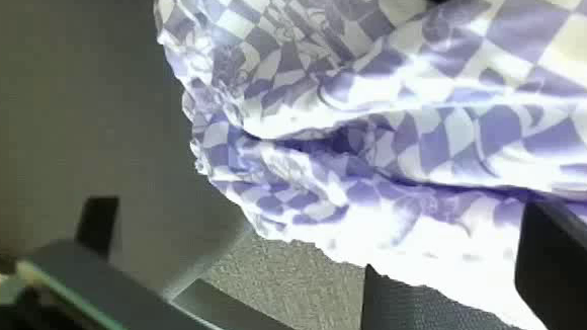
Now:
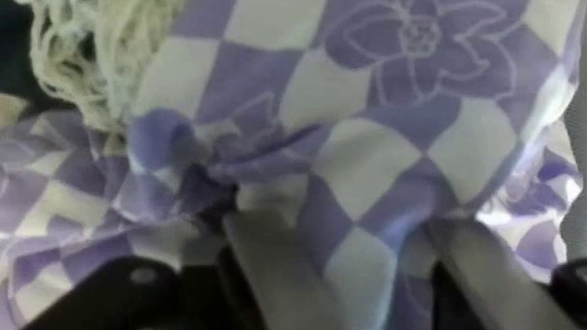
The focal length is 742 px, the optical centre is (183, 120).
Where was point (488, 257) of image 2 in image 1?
on the gripper
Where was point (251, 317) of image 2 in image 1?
on the gripper
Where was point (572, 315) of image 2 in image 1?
on the gripper
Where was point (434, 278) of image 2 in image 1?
on the gripper
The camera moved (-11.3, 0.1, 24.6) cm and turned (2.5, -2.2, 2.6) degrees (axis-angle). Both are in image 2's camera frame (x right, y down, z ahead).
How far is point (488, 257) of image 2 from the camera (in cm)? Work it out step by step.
In image 1: it moves with the camera, so can't triangulate
Depth by eye ≈ 11.8 cm
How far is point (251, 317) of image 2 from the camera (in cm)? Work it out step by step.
In image 1: it moves with the camera, so can't triangulate
Depth by eye ≈ 10.3 cm
